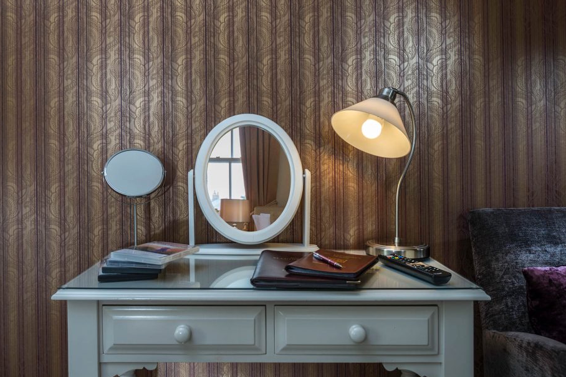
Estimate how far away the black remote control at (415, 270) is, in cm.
124.2
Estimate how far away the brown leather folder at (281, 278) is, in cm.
112.2
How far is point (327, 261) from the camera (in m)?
1.218
